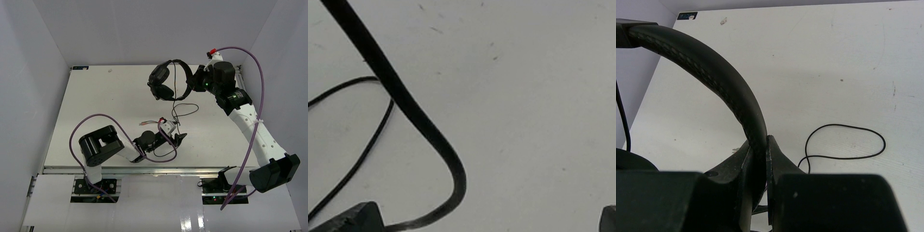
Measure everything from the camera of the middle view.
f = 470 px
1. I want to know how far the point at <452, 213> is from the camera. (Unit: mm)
Roughly 288 millimetres.
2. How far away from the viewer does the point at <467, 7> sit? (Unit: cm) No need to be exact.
That's 47 centimetres.
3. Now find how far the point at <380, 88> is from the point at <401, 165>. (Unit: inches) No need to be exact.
Best guess: 3 inches.
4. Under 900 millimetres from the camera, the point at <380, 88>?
yes
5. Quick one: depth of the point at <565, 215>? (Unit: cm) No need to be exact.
The depth is 28 centimetres.
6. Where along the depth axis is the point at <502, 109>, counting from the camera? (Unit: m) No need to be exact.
Close to 0.36 metres.
